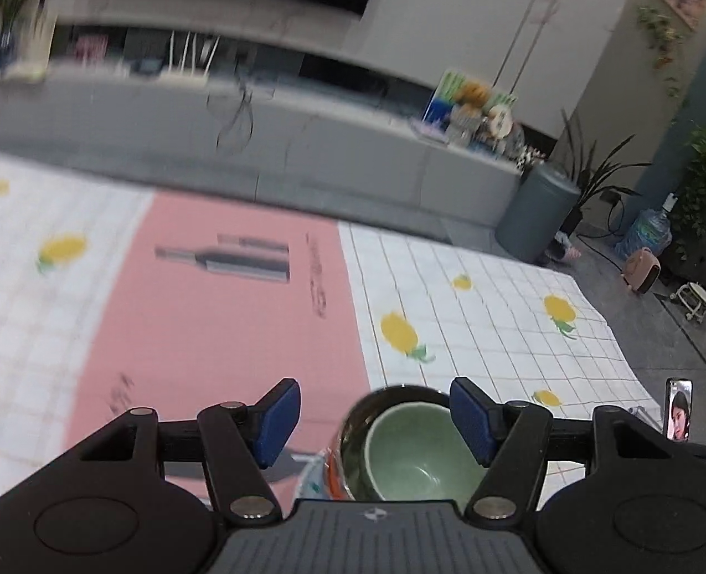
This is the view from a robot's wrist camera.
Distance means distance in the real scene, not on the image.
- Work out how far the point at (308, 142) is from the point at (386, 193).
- 39cm
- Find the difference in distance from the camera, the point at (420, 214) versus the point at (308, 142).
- 23cm
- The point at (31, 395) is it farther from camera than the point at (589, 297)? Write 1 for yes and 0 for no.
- 0
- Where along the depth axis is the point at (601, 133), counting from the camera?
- 176cm
